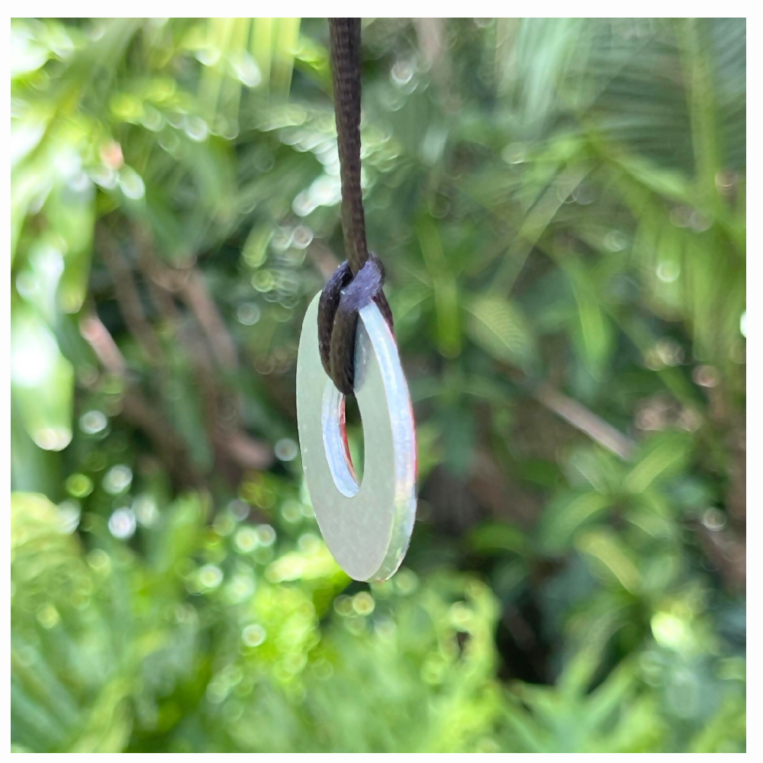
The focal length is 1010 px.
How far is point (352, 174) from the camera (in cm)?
10.5
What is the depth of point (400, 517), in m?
0.098
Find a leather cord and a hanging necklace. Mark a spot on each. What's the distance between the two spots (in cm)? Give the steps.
Leather cord: at (357, 262), depth ≈ 10.7 cm
Hanging necklace: at (354, 369), depth ≈ 10.5 cm
Offset in the image plane ≈ 1.1 cm
Depth offset = 10.7 − 10.5 = 0.2 cm
Straight-line distance = √(offset in the image plane² + depth offset²) = √(1.1² + 0.2²) = 1.1 cm
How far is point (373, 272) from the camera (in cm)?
10.5
